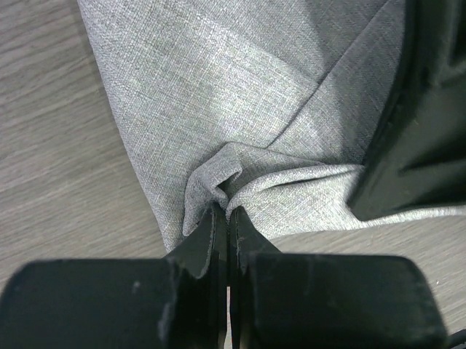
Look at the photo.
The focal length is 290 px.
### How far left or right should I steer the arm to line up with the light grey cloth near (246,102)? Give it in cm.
right 1.0 centimeters

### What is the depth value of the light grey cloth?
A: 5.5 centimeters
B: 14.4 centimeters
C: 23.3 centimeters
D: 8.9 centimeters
B: 14.4 centimeters

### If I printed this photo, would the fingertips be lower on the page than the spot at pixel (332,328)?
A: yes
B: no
B: no

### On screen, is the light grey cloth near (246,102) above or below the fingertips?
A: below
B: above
B: above

